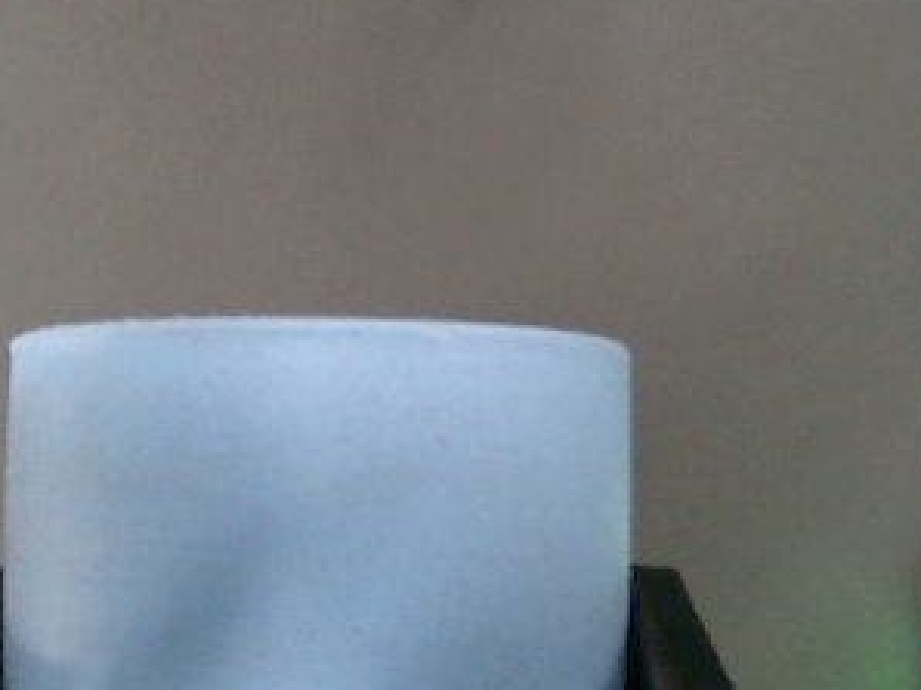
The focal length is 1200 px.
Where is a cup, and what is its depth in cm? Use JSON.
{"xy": [319, 555], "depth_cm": 10.8}
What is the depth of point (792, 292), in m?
0.539
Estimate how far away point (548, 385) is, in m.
0.118
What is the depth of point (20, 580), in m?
0.125
